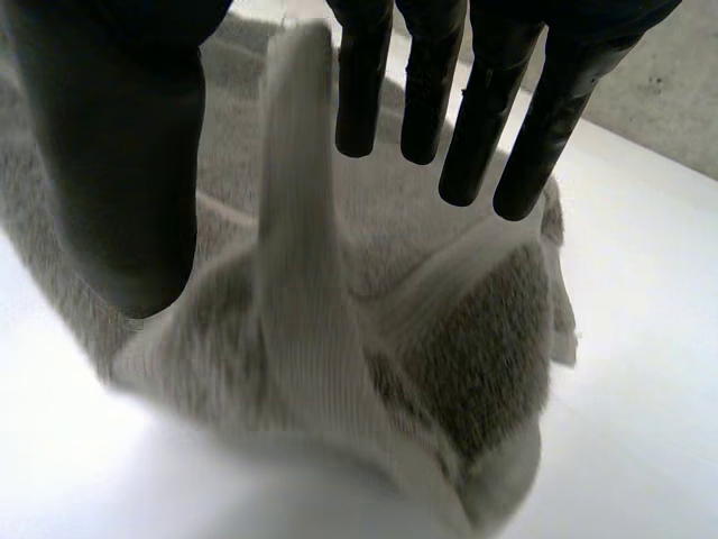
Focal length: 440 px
camera to the surface at (553, 505) distance pls
=> Roughly 0.159 m from the viewpoint.
How far do you reckon the surface at (496, 508) is from the surface at (553, 505)?
=> 0.022 m or so.
Find out if the surface at (670, 427) is farther than 0.1 m from the camera
Reply YES or NO.
=> YES
Which object has the greater depth, the surface at (524, 480) or the surface at (678, 63)?
=> The surface at (678, 63), by depth.
Tell me how far into the scene the surface at (535, 485) sits, measured from the camera.
=> The surface at (535, 485) sits about 0.165 m away.
Taking depth into account, what's the distance between the surface at (535, 485) and the surface at (678, 63)?
=> Best guess: 0.607 m.
